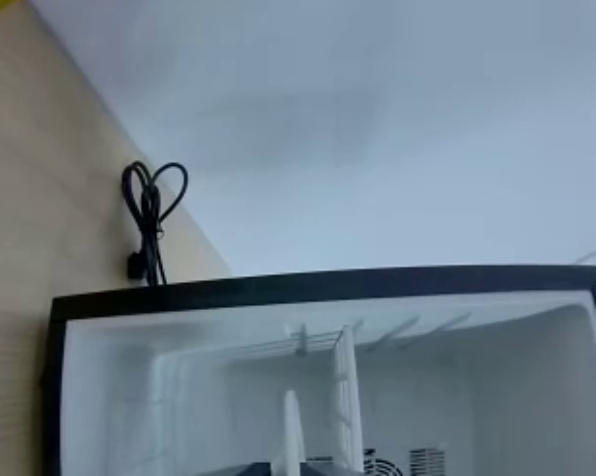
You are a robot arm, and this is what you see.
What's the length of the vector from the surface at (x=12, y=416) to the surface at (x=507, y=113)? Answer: approx 0.673 metres
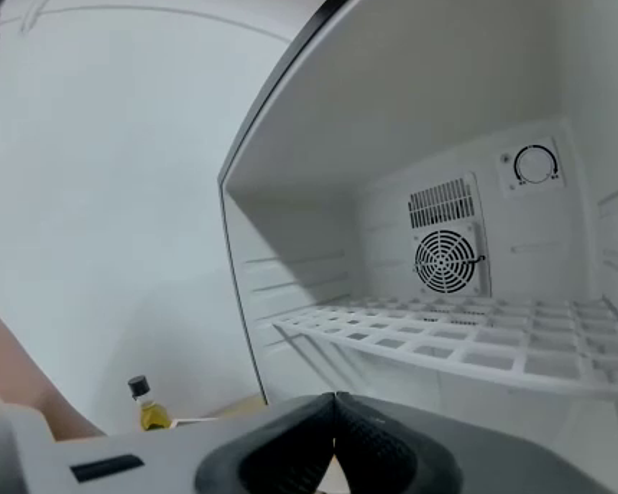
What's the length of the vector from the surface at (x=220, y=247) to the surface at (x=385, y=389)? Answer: approx 0.515 metres
